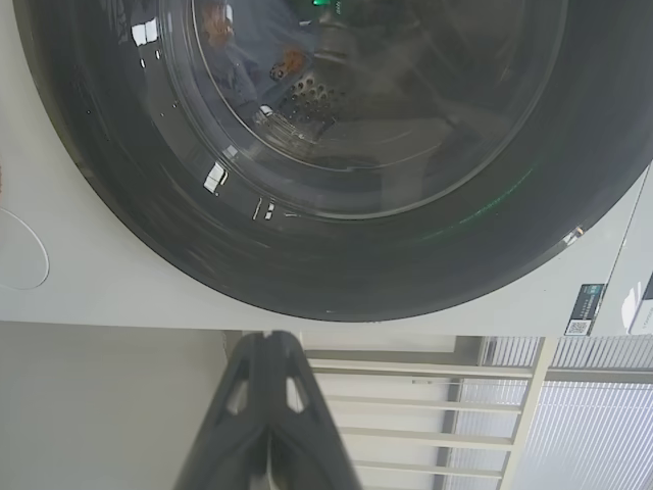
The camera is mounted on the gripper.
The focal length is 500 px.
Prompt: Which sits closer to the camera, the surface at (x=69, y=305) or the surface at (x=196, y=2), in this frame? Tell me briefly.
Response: The surface at (x=196, y=2), I think.

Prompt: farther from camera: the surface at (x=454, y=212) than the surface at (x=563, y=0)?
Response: yes

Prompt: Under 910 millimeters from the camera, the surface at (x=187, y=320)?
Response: yes

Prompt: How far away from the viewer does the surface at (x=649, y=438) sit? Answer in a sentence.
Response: The depth is 1591 millimeters.

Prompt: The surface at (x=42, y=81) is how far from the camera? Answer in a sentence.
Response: It's about 355 millimeters away.

